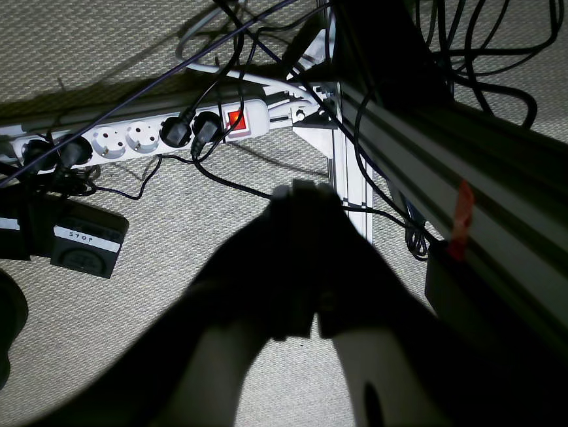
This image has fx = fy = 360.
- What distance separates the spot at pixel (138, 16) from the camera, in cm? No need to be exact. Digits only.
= 43
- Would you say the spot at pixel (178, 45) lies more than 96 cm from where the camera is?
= No
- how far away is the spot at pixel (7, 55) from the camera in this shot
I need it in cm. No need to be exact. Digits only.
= 44
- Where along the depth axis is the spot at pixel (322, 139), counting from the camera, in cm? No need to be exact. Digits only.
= 43
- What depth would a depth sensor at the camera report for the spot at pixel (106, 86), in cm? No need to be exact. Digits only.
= 46
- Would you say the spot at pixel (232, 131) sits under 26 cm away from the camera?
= No
